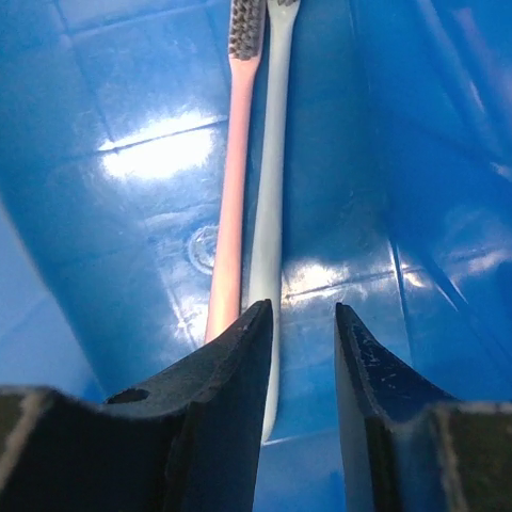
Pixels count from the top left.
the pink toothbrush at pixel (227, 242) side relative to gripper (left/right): left
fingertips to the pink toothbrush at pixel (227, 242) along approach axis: 25 mm
